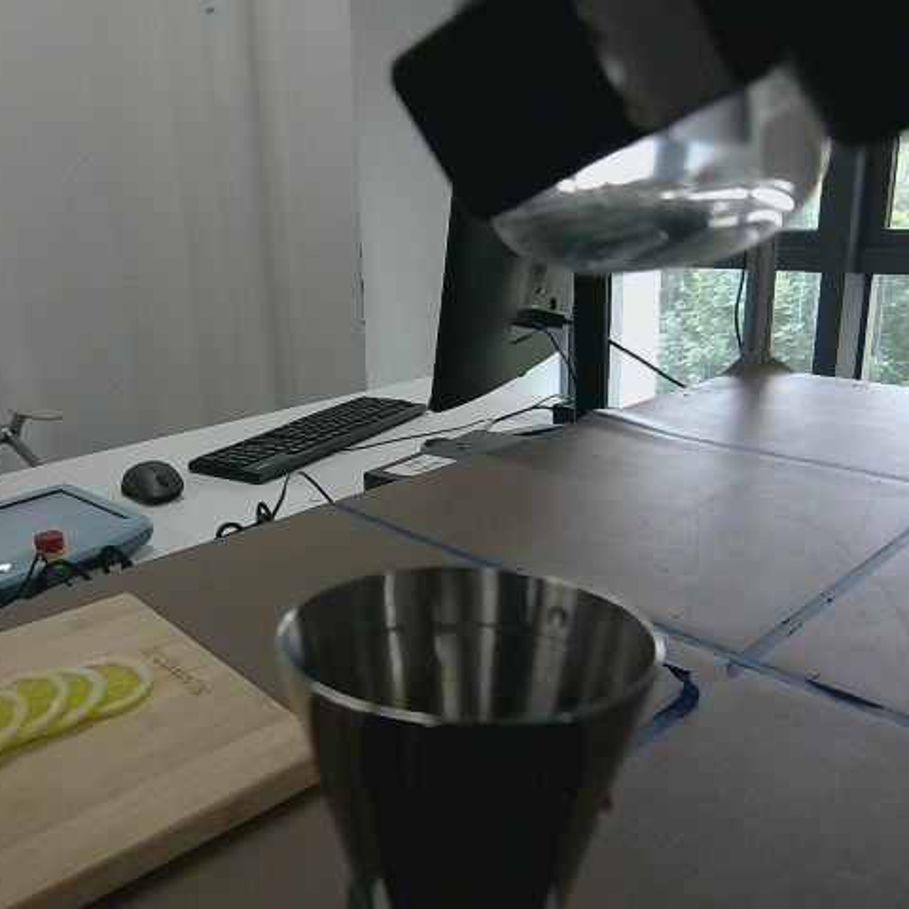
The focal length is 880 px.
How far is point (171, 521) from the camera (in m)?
1.074
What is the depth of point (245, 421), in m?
1.537
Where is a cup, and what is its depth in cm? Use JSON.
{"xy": [466, 699], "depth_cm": 18.0}
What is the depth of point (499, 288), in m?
1.034
